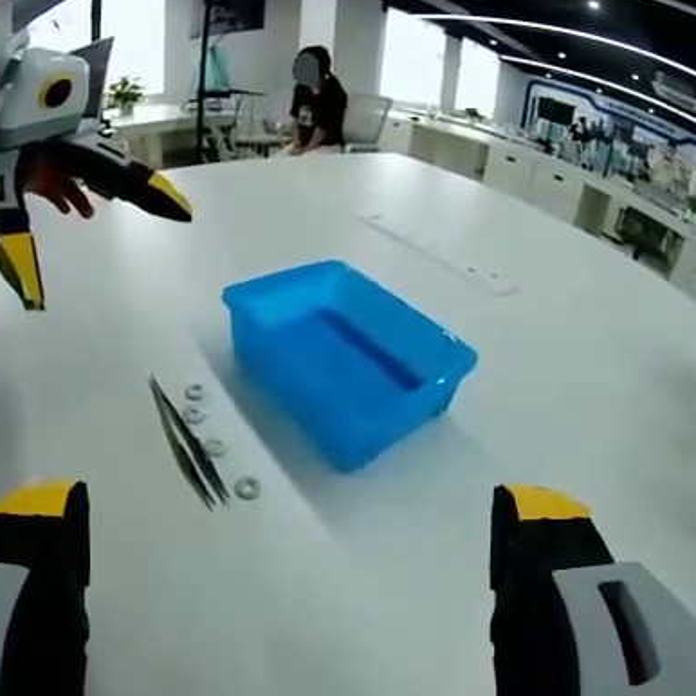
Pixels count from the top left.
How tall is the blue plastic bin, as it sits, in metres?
Approx. 0.055 meters
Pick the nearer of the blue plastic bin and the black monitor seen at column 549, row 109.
The blue plastic bin
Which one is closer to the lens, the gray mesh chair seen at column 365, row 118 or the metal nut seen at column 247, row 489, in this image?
The metal nut
